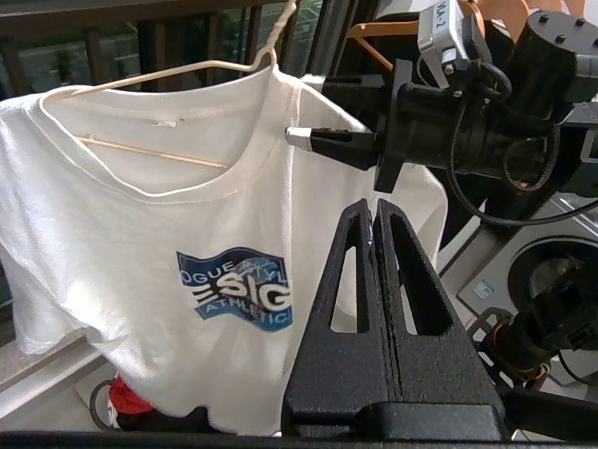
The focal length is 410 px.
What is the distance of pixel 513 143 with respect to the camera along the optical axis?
30.7cm

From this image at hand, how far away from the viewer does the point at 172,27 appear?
85.6 centimetres

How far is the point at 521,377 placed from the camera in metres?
0.636

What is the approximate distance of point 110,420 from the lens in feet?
3.453

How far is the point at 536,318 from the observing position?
1.964 ft

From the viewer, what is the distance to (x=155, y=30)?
32.62 inches

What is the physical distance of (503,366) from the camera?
2.114 ft

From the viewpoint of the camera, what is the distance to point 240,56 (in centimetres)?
102.0

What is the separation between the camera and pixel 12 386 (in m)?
1.076
